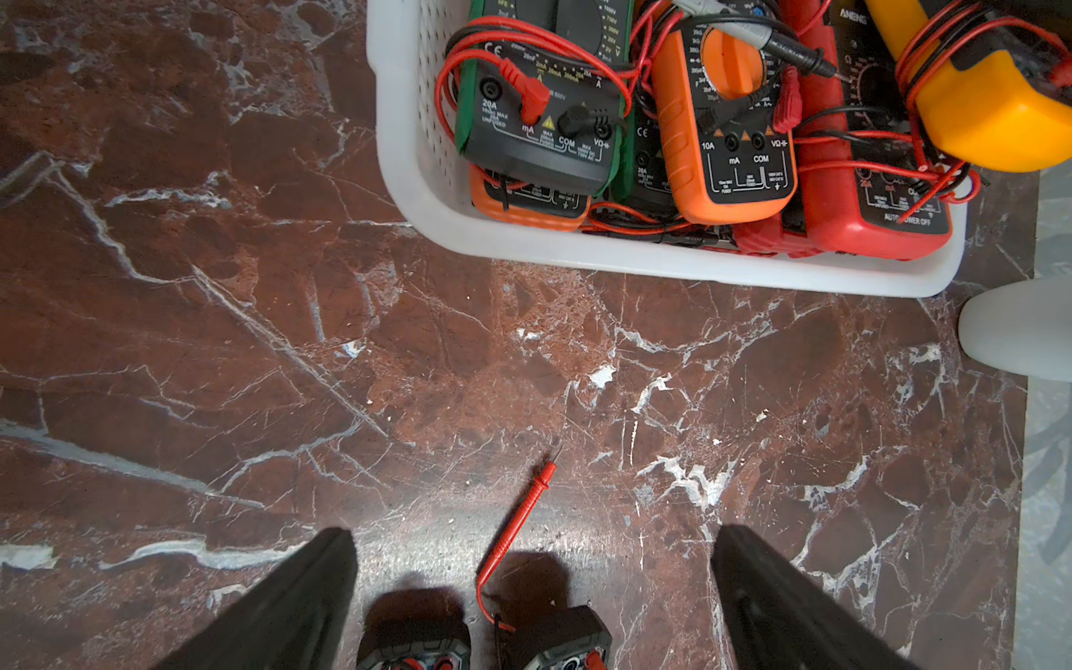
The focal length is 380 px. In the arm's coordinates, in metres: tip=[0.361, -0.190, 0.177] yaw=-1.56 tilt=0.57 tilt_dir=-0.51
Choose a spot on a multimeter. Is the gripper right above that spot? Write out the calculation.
Multimeter: at (716, 80)
Spot straight below the gripper: (458, 419)
Offset right in the image ≈ 0.132 m
Offset up in the image ≈ 0.186 m
Image right, in the arm's axes = (cos(yaw), sin(yaw)) = (cos(-1.56), sin(-1.56)) = (0.011, -1.000)
Image up, in the arm's axes = (-sin(yaw), cos(yaw)) = (1.000, 0.011)
Move = offset right × image right + offset up × image up = 0.132 × (0.011, -1.000) + 0.186 × (1.000, 0.011) = (0.187, -0.130) m
Target = tip + move = (0.361, -0.190) + (0.187, -0.130) = (0.548, -0.320) m
Length of the move = √(0.187² + (-0.130)²) = 0.228 m
Lined up (within 0.02 m)? 0.228 ≥ 0.02, so no
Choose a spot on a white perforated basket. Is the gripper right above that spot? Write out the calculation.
White perforated basket: at (411, 26)
Spot straight below the gripper: (458, 419)
Offset right in the image ≈ -0.030 m
Offset up in the image ≈ 0.161 m
Image right, in the arm's axes = (cos(yaw), sin(yaw)) = (cos(-1.56), sin(-1.56)) = (0.011, -1.000)
Image up, in the arm's axes = (-sin(yaw), cos(yaw)) = (1.000, 0.011)
Move = offset right × image right + offset up × image up = -0.030 × (0.011, -1.000) + 0.161 × (1.000, 0.011) = (0.161, 0.032) m
Target = tip + move = (0.361, -0.190) + (0.161, 0.032) = (0.522, -0.158) m
Length of the move = √(0.161² + 0.032²) = 0.164 m
Lined up (within 0.02 m)? 0.164 ≥ 0.02, so no
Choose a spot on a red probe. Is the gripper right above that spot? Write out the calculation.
Red probe: at (541, 482)
Spot straight below the gripper: (458, 419)
Offset right in the image ≈ 0.056 m
Offset up in the image ≈ -0.042 m
Image right, in the arm's axes = (cos(yaw), sin(yaw)) = (cos(-1.56), sin(-1.56)) = (0.011, -1.000)
Image up, in the arm's axes = (-sin(yaw), cos(yaw)) = (1.000, 0.011)
Move = offset right × image right + offset up × image up = 0.056 × (0.011, -1.000) + (-0.042) × (1.000, 0.011) = (-0.041, -0.056) m
Target = tip + move = (0.361, -0.190) + (-0.041, -0.056) = (0.320, -0.246) m
Length of the move = √((-0.041)² + (-0.056)²) = 0.069 m
Lined up (within 0.02 m)? 0.069 ≥ 0.02, so no
